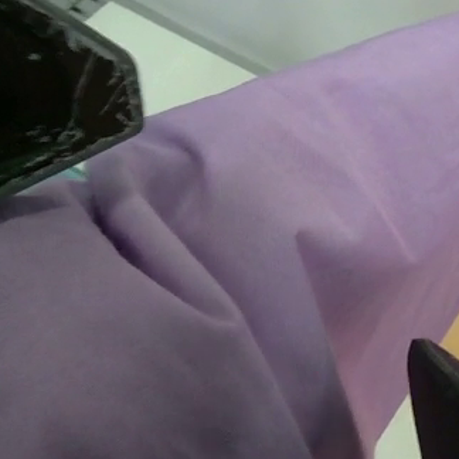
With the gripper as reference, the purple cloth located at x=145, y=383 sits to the left.
